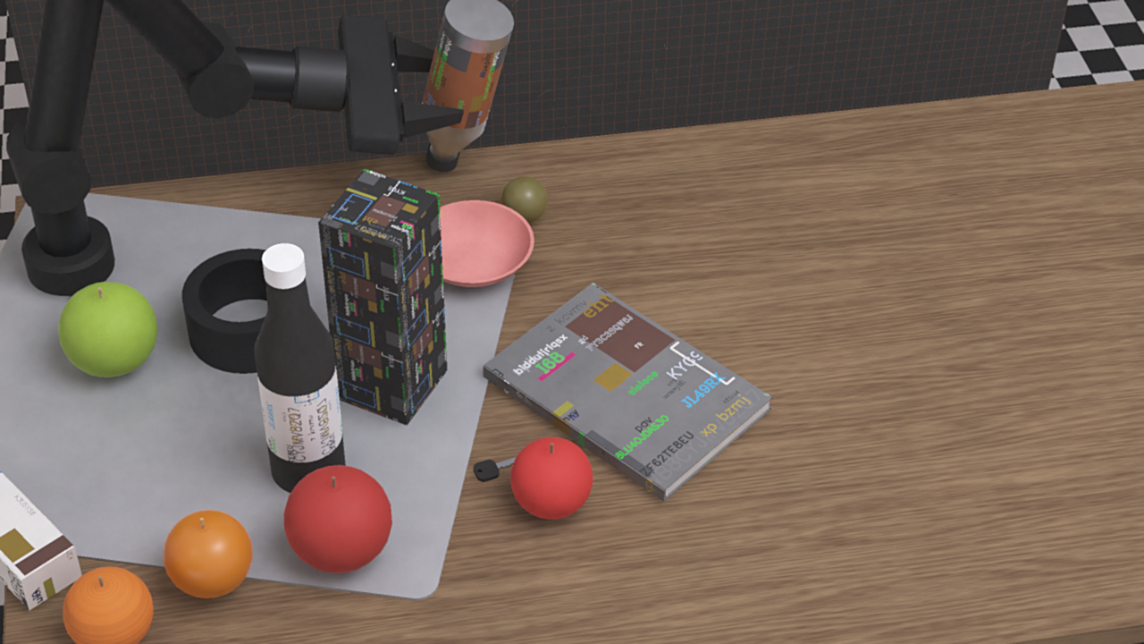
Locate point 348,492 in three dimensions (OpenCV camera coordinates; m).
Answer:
(-0.168, 0.128, 1.543)

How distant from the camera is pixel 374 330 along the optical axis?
5.343 ft

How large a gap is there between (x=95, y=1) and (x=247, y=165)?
647mm

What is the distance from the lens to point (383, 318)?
1613mm

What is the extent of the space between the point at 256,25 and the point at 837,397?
78.2cm

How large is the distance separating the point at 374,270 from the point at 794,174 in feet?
1.669

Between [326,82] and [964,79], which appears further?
[964,79]

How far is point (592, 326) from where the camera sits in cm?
175.7

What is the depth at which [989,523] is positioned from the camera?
1.629 metres

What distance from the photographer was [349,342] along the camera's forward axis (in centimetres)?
165.3

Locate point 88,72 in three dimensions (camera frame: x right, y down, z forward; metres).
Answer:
(-0.393, -0.202, 1.670)

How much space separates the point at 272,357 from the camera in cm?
153.8

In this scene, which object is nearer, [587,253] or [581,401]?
[581,401]

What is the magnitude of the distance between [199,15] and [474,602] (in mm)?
821

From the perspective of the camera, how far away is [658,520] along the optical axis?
1628mm

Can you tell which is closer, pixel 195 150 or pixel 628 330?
pixel 628 330

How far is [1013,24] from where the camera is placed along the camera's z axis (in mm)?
2312
